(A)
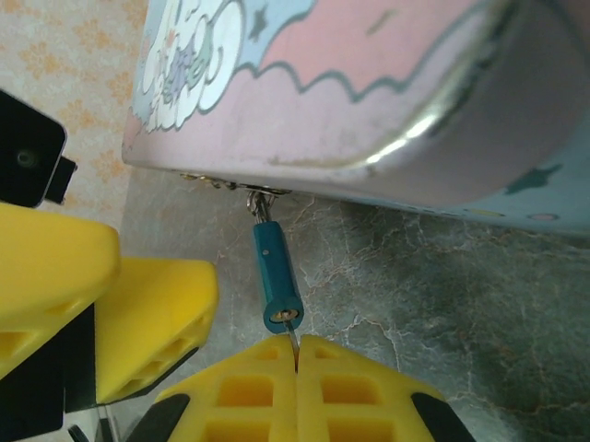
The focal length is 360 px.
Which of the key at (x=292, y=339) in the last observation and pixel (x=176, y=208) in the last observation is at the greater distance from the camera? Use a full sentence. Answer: Comparing how far the key at (x=292, y=339) in the last observation and pixel (x=176, y=208) in the last observation are from the camera, the farther is pixel (x=176, y=208) in the last observation.
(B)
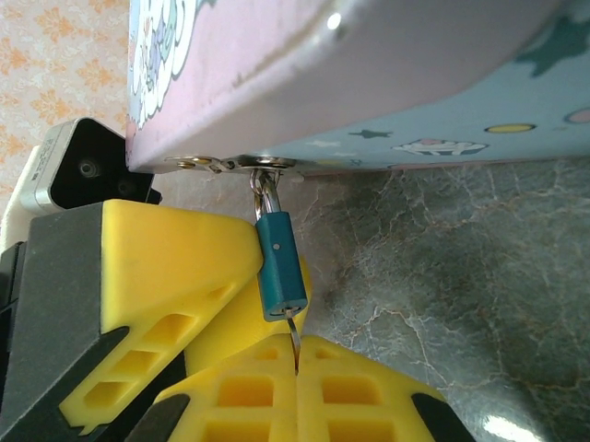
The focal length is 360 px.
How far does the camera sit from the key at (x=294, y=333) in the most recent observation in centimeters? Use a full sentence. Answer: The distance between the lens and the key at (x=294, y=333) in the most recent observation is 8.9 centimeters.
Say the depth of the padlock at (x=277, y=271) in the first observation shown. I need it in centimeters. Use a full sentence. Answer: The photo places the padlock at (x=277, y=271) in the first observation shown at a depth of 9.4 centimeters.
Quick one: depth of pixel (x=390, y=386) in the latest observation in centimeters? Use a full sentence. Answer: The estimated depth of pixel (x=390, y=386) in the latest observation from the camera is 6.6 centimeters.
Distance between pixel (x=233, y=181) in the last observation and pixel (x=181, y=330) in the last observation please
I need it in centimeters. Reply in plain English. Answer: Straight-line distance, pixel (x=233, y=181) in the last observation to pixel (x=181, y=330) in the last observation: 17.3 centimeters.
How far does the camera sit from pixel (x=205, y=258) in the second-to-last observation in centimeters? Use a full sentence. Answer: The depth of pixel (x=205, y=258) in the second-to-last observation is 26.3 centimeters.
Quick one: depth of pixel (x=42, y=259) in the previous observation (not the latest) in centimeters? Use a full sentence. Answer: The photo places pixel (x=42, y=259) in the previous observation (not the latest) at a depth of 7.5 centimeters.
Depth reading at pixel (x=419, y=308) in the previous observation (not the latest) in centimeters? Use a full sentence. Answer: The photo places pixel (x=419, y=308) in the previous observation (not the latest) at a depth of 10.9 centimeters.
